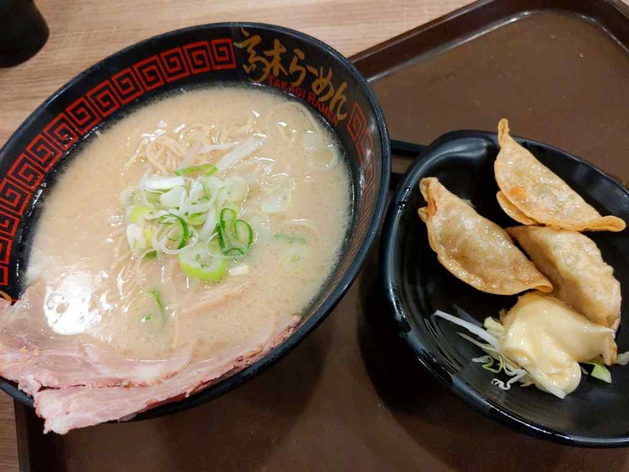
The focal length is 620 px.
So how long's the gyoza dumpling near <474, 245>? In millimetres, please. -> roughly 89 mm
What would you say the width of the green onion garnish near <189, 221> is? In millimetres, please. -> roughly 68 mm
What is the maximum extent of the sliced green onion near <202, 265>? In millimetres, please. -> roughly 24 mm
